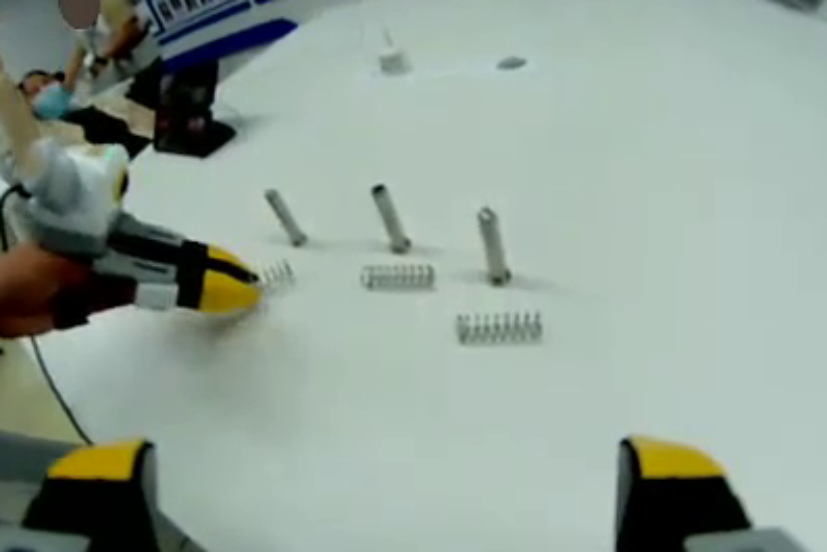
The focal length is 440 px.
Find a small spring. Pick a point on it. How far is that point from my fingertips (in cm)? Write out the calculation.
Where the fingertips would meet: pixel (401, 441), depth ≈ 12.5 cm
Small spring: pixel (503, 328), depth ≈ 25.0 cm
Forward = object depth - fingertip depth = 25.0 - 12.5 = 12.5 cm
Right of the fingertips ≈ 6.4 cm
Down from the fingertips ≈ -1.0 cm
Total distance = √(forward² + right² + down²) = √(12.5² + 6.4² + (-1.0)²) = 14.1 cm
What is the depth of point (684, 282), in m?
0.234
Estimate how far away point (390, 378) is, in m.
0.259
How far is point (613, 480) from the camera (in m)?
0.171
